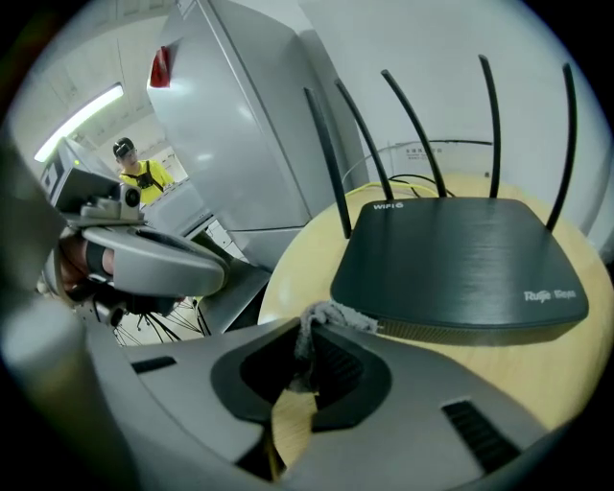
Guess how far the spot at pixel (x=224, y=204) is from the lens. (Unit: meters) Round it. Roughly 0.51 m from the viewpoint.
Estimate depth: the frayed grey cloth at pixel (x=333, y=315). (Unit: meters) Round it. Somewhere near 0.10 m.
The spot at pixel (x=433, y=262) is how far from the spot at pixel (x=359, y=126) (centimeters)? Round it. ~19 cm
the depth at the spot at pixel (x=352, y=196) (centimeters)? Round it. I'd say 36 cm.
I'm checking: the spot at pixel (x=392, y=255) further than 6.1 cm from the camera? yep
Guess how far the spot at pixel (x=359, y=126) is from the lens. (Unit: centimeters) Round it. About 16 cm.
